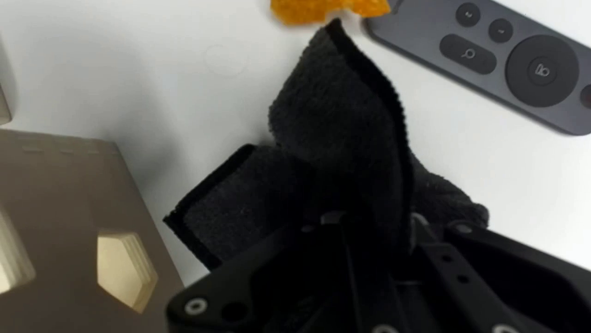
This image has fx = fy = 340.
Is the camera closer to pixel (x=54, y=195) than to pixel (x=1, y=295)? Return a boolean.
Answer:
false
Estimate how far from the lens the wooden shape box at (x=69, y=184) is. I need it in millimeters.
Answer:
147 mm
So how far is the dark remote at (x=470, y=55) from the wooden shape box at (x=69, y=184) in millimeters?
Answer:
211 mm
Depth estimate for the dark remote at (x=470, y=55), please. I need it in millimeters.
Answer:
188 mm
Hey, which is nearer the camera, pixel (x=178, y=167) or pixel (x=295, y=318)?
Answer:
pixel (x=295, y=318)
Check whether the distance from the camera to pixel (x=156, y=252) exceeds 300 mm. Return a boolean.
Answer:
false
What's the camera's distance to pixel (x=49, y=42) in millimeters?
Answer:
197 mm
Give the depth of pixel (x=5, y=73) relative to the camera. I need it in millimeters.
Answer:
198 mm
